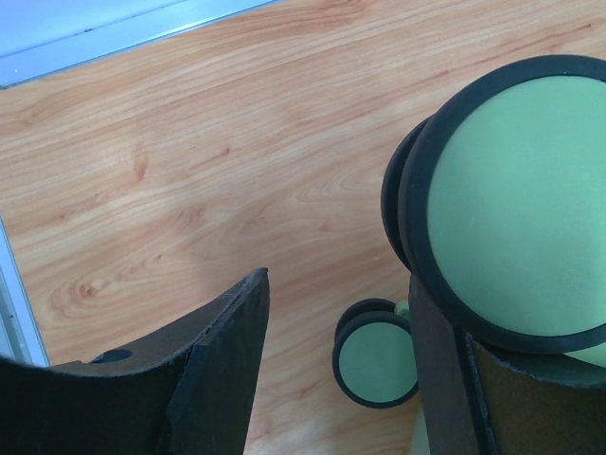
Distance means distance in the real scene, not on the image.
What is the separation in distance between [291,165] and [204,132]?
0.213 feet

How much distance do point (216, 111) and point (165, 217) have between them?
0.083 metres

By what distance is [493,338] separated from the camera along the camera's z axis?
7.7 cm

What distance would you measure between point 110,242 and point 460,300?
265 mm

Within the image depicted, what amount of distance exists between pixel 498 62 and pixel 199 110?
22.5 cm

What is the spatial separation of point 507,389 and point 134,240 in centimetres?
27.0

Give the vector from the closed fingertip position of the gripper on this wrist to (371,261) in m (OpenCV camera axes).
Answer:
(0.035, 0.005, 0.134)

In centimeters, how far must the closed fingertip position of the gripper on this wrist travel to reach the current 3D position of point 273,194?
15.0

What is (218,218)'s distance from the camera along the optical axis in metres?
0.288

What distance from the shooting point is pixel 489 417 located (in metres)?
0.069

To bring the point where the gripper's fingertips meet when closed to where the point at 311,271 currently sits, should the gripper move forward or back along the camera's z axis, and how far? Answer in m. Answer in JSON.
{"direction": "forward", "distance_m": 0.134}

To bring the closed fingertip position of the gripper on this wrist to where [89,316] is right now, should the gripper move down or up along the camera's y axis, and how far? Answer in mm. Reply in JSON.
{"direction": "down", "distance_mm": 40}

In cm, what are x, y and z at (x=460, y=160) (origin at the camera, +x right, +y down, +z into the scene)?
(3.0, -1.3, 7.6)

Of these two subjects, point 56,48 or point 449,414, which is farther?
point 56,48

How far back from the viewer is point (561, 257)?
0.074 meters

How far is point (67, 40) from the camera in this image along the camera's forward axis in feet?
1.012

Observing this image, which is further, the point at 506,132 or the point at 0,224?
the point at 0,224

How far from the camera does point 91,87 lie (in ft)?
0.987

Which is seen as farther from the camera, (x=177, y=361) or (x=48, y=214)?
(x=48, y=214)

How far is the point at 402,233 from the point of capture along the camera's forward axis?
8.1 centimetres

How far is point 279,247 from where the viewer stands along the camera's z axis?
0.285 m

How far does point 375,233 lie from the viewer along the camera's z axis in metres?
0.284

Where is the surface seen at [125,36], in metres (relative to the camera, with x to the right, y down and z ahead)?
(-0.127, -0.137, 0.307)

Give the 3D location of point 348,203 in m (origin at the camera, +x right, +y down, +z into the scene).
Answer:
(0.033, -0.017, 0.287)

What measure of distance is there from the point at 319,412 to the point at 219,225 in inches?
5.66
